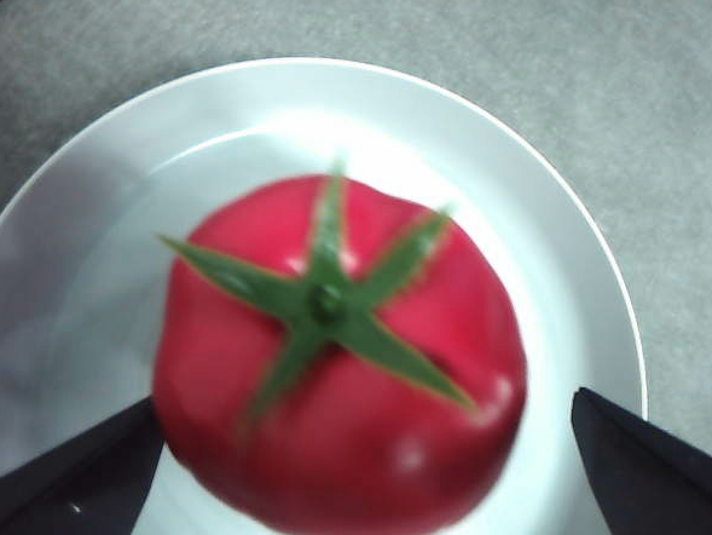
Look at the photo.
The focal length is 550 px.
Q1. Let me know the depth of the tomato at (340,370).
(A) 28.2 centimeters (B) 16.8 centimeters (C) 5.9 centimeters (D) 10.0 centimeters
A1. D

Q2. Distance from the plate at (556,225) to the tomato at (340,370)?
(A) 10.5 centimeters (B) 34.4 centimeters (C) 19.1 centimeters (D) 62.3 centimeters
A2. A

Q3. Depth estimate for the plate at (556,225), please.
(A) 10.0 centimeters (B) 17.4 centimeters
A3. B

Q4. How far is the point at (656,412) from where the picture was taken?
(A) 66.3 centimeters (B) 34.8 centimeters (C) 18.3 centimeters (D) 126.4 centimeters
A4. C

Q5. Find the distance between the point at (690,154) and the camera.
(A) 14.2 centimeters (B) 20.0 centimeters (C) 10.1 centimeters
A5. B

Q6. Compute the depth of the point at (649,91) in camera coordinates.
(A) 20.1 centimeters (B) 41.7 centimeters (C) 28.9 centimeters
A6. A

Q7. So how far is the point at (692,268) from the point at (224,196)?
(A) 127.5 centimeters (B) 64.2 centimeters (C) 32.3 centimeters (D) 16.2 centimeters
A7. D

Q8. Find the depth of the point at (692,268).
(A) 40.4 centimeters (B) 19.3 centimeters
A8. B

